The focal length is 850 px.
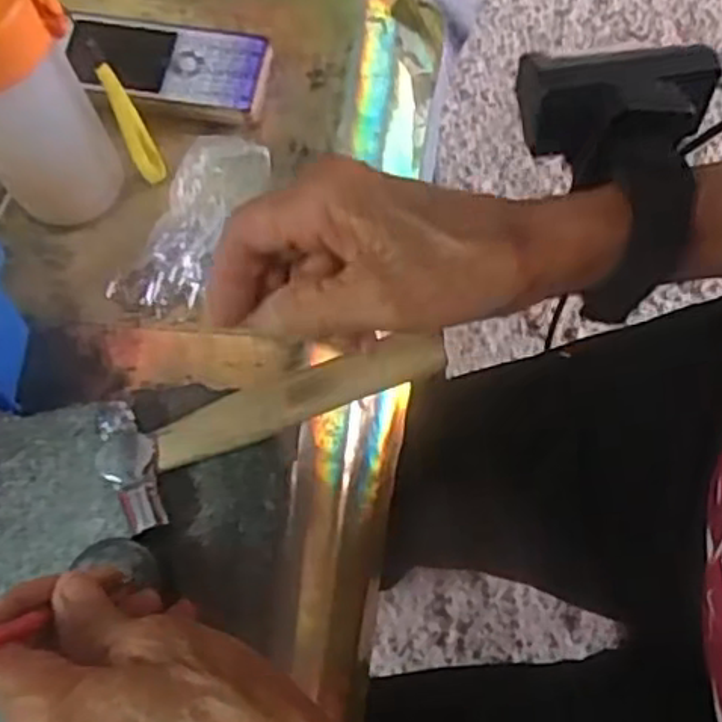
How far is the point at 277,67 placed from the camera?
0.542 meters

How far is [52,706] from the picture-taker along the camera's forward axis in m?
0.238

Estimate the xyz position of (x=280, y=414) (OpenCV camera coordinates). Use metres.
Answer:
(-0.032, 0.026, 0.368)

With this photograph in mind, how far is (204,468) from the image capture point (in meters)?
0.371

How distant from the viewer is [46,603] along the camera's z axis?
0.926 feet

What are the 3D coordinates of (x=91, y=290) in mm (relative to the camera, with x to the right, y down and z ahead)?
(-141, -31, 490)

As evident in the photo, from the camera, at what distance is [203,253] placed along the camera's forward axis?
48.5cm

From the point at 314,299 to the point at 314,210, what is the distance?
29 mm

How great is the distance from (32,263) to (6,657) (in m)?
0.291

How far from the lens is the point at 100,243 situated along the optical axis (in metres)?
0.503

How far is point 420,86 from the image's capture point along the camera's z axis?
55.8cm

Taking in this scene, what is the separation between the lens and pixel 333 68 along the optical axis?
0.540m

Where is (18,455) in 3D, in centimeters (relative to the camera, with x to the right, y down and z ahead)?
(-14.6, 4.5, 38.6)

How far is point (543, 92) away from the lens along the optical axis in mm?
308
